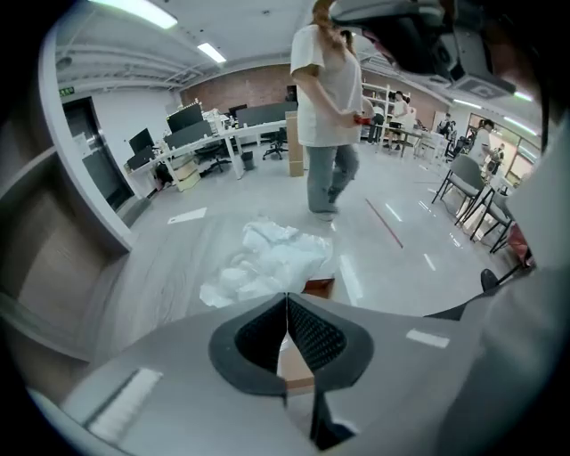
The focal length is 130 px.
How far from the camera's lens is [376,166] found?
2.054 m

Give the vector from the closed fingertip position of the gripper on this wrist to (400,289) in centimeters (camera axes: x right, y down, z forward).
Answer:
(76.0, 36.8, 57.0)

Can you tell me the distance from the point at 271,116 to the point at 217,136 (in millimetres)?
809

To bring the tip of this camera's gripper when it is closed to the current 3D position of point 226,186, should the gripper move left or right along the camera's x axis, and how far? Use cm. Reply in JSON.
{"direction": "left", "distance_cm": 95.6}

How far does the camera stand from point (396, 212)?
1186 millimetres

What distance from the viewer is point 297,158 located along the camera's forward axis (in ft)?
5.831

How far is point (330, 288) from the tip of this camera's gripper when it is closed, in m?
0.192

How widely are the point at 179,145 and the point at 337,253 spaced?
2.608 metres

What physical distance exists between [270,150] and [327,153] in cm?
253.4

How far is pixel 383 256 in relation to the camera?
87.8 centimetres

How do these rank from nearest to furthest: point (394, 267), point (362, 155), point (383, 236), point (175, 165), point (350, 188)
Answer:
point (394, 267), point (383, 236), point (350, 188), point (175, 165), point (362, 155)

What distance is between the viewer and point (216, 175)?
2.433 m

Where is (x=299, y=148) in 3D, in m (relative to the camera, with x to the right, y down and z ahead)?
(0.198, -1.078, 1.670)

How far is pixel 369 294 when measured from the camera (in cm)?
71.5

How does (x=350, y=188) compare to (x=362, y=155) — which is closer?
(x=350, y=188)

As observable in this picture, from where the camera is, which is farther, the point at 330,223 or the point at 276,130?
the point at 276,130

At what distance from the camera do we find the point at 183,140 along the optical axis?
154.0 centimetres

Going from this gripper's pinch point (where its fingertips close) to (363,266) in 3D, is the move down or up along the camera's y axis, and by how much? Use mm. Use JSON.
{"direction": "down", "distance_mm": 233}

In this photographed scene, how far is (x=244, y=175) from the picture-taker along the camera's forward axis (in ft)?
7.296

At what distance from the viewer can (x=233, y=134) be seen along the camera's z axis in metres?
1.601

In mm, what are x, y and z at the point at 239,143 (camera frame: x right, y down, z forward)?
(-844, -1526, 2152)

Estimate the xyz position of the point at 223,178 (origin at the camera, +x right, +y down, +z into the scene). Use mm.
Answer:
(-1131, -896, 2270)

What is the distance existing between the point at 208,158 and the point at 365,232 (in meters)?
4.640

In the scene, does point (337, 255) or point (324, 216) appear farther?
point (324, 216)

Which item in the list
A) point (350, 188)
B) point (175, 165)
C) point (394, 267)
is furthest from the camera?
point (175, 165)

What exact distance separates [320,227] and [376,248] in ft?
1.660

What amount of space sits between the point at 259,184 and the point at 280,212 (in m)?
0.758
